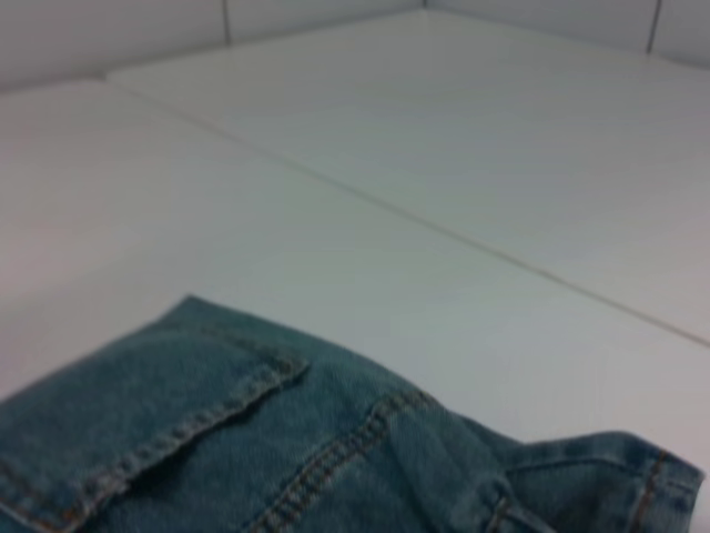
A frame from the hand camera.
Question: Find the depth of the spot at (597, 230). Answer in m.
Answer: 0.493 metres

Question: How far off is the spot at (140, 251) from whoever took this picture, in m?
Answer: 0.451 metres

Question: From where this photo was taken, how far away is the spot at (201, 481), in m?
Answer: 0.233 metres

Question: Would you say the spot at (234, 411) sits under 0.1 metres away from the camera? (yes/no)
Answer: No

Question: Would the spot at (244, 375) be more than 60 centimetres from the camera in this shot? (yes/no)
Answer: No

